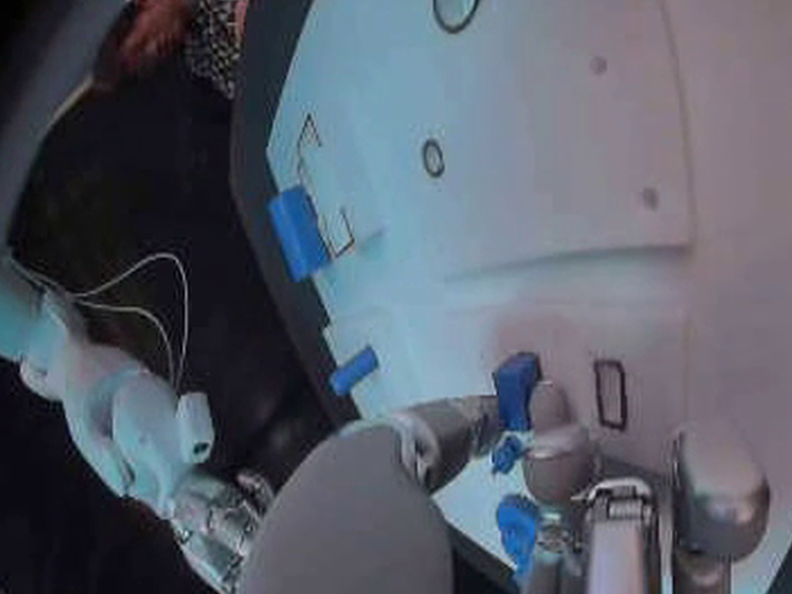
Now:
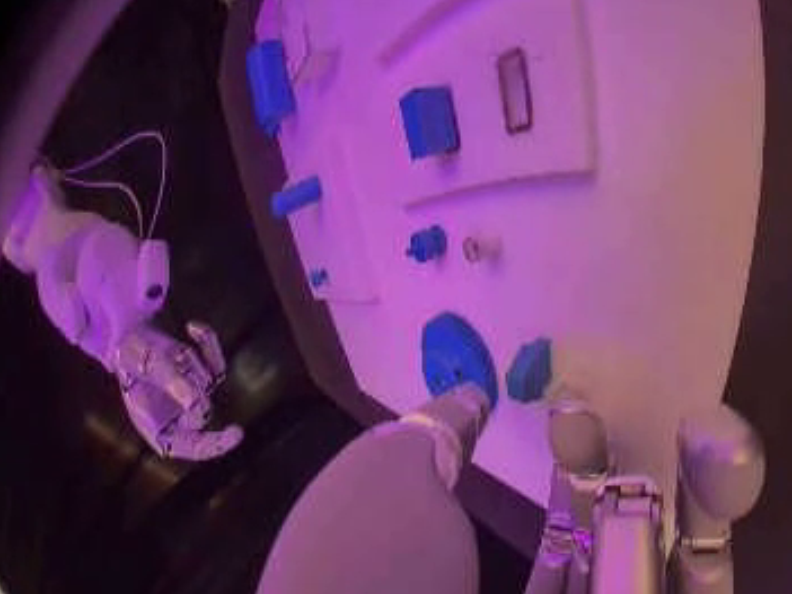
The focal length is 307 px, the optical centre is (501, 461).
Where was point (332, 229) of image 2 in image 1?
[388, 390]
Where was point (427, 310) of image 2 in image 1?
[498, 484]
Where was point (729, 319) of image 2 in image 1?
[771, 563]
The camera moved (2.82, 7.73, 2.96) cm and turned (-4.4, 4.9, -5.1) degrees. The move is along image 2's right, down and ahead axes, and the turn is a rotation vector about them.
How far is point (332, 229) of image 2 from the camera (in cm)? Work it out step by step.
Match in image 1: (388, 390)
Lens distortion: too large to triangulate
Estimated depth ~ 20.1 cm
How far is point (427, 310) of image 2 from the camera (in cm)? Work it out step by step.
Match in image 1: (498, 484)
Lens distortion: too large to triangulate
Estimated depth ~ 19.5 cm
